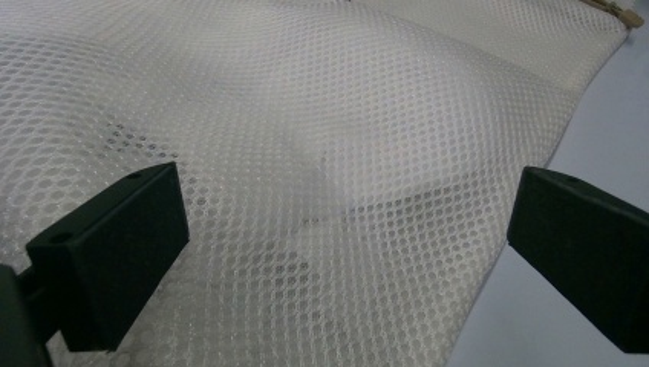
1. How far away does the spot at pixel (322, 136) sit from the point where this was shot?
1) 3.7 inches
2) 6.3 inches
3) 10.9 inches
2)
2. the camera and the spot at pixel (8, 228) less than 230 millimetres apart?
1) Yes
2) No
1)
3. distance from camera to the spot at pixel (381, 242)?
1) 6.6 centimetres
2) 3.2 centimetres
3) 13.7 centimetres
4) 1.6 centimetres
3)
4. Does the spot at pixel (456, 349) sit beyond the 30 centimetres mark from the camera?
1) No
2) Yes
1)
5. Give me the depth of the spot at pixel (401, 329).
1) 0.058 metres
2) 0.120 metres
2)
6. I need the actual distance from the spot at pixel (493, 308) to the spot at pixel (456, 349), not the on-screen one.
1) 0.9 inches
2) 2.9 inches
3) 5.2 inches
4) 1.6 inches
1)
